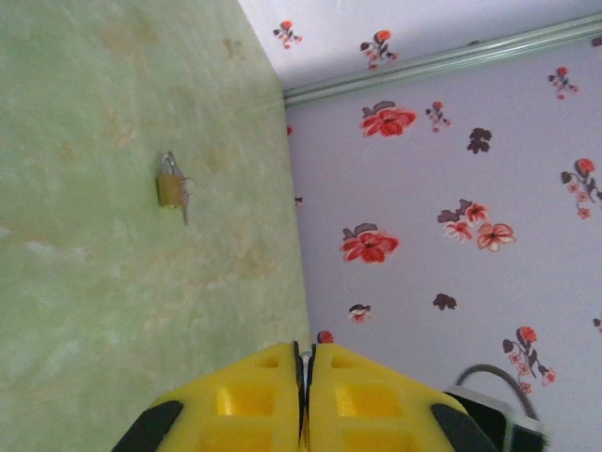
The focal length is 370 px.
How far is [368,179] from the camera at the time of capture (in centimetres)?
79.2

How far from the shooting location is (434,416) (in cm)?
5.8

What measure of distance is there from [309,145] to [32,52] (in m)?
0.667

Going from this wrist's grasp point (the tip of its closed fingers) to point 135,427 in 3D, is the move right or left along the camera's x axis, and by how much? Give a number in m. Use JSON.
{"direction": "left", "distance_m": 0.026}

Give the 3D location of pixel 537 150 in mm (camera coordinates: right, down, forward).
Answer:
(468, -149, 725)

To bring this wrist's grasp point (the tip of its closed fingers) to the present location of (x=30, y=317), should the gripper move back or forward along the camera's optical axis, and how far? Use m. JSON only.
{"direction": "forward", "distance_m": 0.075}

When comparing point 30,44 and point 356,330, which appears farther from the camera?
point 356,330

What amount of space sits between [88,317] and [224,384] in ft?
0.555

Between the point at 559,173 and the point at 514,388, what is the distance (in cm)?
41.3

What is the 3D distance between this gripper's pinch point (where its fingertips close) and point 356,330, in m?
0.678

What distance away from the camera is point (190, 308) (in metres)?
0.305

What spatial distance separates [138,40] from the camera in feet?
0.968

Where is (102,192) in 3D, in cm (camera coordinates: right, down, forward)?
(-12.4, -2.1, 22.8)

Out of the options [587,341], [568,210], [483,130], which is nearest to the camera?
[587,341]

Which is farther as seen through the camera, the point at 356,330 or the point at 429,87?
the point at 429,87

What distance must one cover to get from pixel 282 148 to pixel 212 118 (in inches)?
12.99

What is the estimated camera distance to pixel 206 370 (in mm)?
315

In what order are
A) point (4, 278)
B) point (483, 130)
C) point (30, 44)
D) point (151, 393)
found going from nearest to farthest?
point (4, 278), point (30, 44), point (151, 393), point (483, 130)

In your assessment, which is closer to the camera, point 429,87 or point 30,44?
point 30,44

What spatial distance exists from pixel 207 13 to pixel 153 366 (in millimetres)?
407

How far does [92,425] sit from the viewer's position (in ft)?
0.632

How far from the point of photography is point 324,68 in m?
0.784

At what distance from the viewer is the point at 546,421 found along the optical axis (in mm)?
642

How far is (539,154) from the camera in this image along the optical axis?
72.3 cm

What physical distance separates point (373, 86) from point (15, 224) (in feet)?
2.556

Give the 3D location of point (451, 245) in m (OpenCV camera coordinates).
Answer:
(0.297, 0.039, 0.731)

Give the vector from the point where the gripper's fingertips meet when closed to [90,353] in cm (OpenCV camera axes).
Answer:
(-11.6, 4.0, 10.4)
